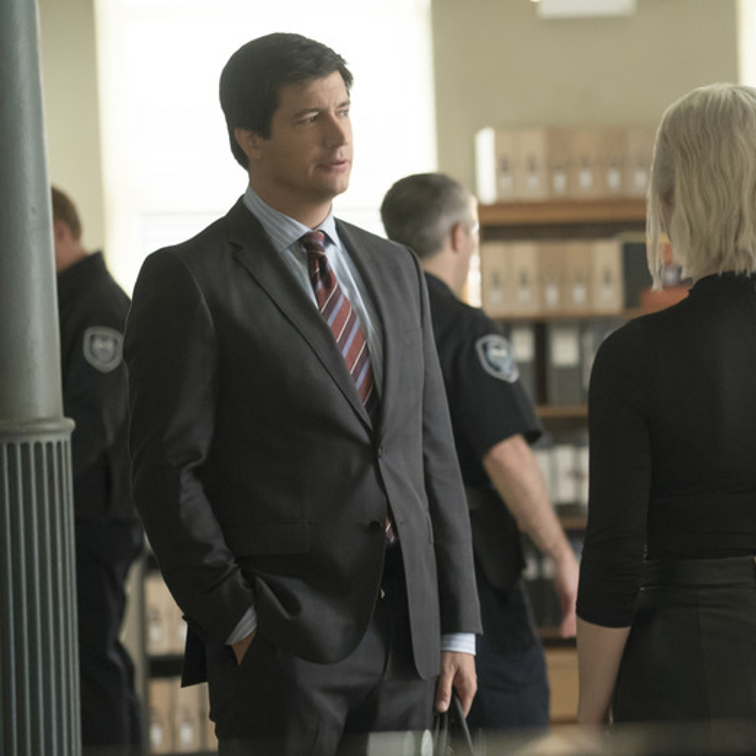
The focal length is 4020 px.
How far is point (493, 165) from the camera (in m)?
14.825
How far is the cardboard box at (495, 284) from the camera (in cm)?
1565.1
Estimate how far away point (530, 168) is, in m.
15.649
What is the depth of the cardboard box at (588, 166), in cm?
1495.2
